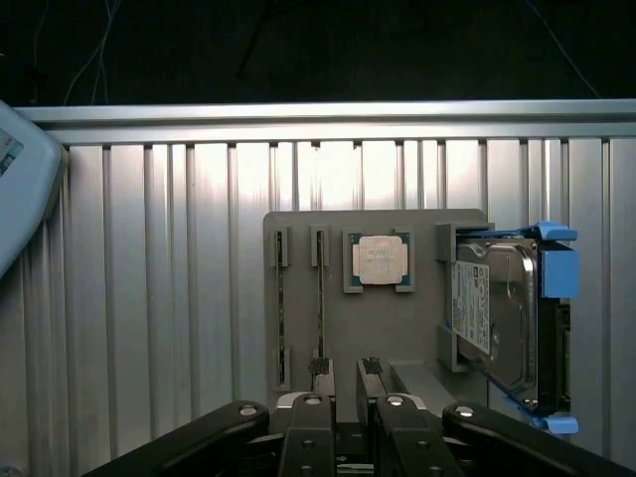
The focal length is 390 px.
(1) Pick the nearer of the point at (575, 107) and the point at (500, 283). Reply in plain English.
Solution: Should be the point at (500, 283).
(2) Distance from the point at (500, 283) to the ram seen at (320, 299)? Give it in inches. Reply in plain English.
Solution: Just about 6.3 inches.
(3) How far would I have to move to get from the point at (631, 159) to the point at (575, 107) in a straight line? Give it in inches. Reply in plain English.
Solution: ~2.9 inches
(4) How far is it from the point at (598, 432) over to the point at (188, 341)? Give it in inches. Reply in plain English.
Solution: Close to 15.9 inches.
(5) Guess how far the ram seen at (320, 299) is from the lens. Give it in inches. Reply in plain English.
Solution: That's 14.1 inches.
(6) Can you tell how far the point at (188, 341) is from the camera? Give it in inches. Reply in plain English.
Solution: Approximately 14.6 inches.
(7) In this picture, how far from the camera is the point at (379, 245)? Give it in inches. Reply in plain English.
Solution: The depth is 13.7 inches.
